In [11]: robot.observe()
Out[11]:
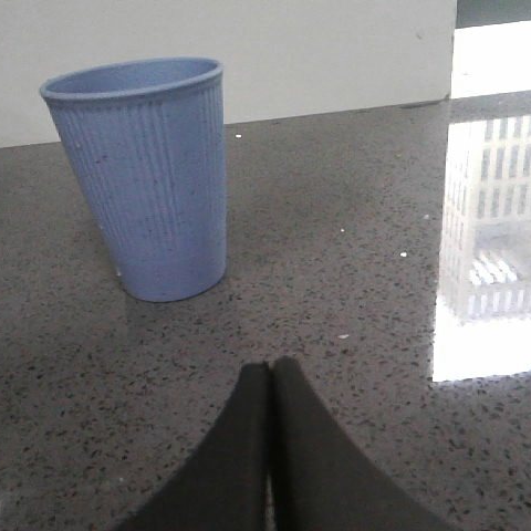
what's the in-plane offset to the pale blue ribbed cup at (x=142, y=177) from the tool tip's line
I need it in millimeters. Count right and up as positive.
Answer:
[-55, +20]
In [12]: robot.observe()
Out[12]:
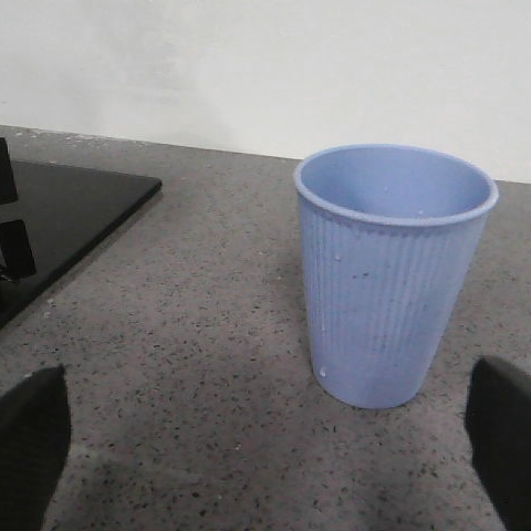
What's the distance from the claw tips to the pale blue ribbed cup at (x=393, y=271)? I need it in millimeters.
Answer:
94
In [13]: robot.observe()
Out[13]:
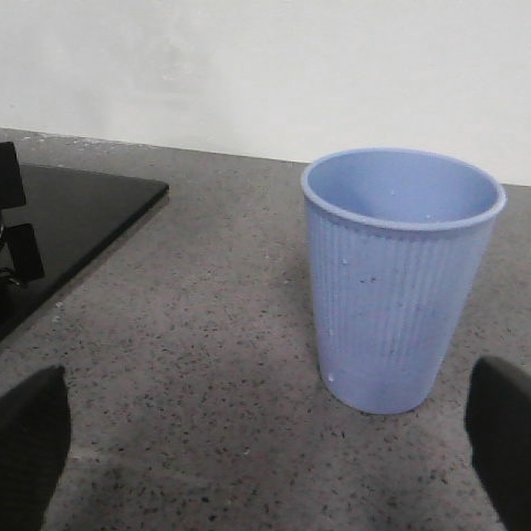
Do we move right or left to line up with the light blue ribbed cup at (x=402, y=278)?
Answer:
right
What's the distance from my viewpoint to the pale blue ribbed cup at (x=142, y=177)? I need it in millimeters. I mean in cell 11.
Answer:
232
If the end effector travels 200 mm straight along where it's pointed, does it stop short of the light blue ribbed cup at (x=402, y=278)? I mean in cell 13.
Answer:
no
